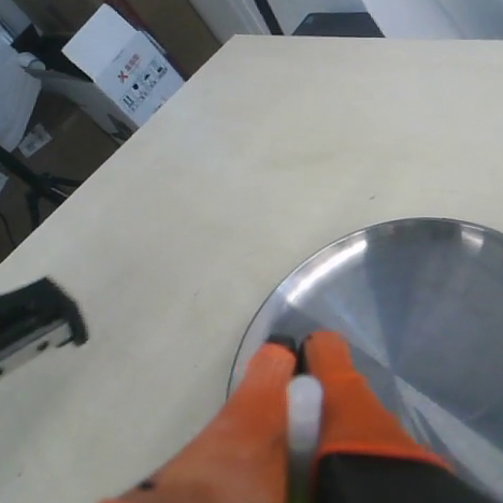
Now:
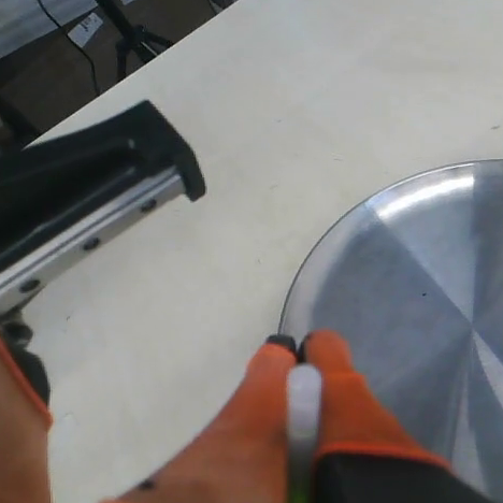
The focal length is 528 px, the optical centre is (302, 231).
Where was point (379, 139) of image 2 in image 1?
[282, 228]
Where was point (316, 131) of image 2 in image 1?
[226, 234]
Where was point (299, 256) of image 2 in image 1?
[232, 351]
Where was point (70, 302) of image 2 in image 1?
[17, 459]
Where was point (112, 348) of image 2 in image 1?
[68, 493]
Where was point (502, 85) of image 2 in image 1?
[371, 161]
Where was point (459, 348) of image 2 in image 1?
[386, 394]
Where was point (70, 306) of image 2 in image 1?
[17, 463]
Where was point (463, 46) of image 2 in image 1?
[334, 136]
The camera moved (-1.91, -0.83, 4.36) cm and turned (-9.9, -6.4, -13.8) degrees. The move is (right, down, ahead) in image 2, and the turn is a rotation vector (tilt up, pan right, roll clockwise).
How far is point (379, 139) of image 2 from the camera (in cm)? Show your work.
Match in image 1: (282, 228)
Lens distortion: small
Corrected for the turn = (282, 228) rotated by (9.9, 6.4, 13.8) degrees = (353, 139)
Shift in x = 353 − 379 = -26 px
Pixels from centre = 353 − 302 = 51 px
Depth = (focal length × move right − pixels from centre × move ahead) ÷ shift = (528 × (-1.91) − 51 × 4.36) ÷ (-26) = (-1008.48 − 222.36) ÷ (-26) = -1230.84 ÷ (-26) = 47.3 cm
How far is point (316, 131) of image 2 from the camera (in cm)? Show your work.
Match in image 1: (226, 234)
Lens distortion: small
Corrected for the turn = (226, 234) rotated by (9.9, 6.4, 13.8) degrees = (297, 132)
Shift in x = 297 − 316 = -19 px
Pixels from centre = 297 − 302 = -5 px
Depth = (focal length × move right − pixels from centre × move ahead) ÷ shift = (528 × (-1.91) − (-5) × 4.36) ÷ (-19) = (-1008.48 − (-21.8)) ÷ (-19) = -986.68 ÷ (-19) = 51.9 cm
